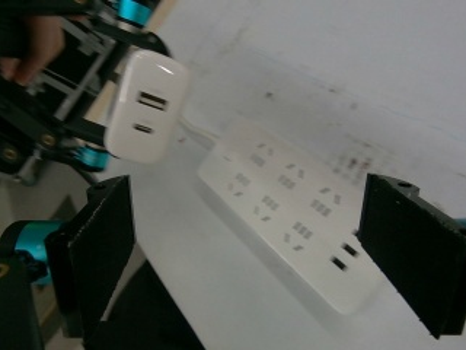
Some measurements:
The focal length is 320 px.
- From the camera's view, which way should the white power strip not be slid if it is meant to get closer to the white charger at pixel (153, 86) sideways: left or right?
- right
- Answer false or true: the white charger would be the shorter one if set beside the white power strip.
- true
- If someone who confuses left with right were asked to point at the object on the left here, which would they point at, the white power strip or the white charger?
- the white power strip
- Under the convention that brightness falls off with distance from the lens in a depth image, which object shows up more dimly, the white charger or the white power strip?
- the white power strip
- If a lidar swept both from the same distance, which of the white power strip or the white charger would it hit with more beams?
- the white power strip
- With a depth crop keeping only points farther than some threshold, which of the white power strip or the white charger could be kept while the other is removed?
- the white power strip
